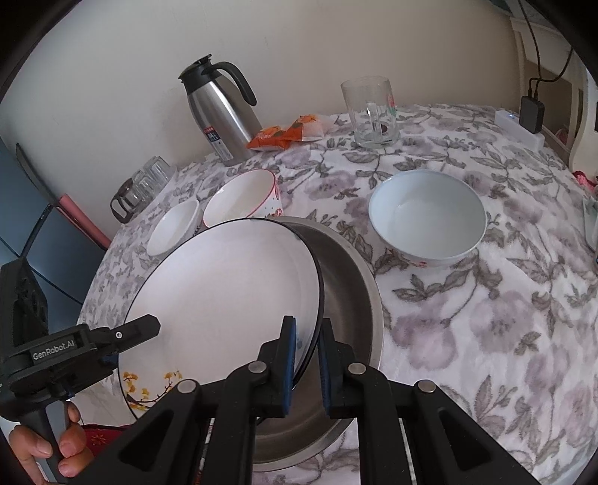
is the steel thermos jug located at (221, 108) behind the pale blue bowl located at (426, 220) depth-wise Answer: Yes.
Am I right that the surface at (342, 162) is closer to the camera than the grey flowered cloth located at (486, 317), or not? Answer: No.
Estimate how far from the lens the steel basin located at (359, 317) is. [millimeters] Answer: It's roughly 154 mm from the lens.
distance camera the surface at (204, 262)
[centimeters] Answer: 20.0 cm from the camera.
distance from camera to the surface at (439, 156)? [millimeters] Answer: Looks like 278 mm.
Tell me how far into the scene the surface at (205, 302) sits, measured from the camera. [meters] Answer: Approximately 0.188 m.
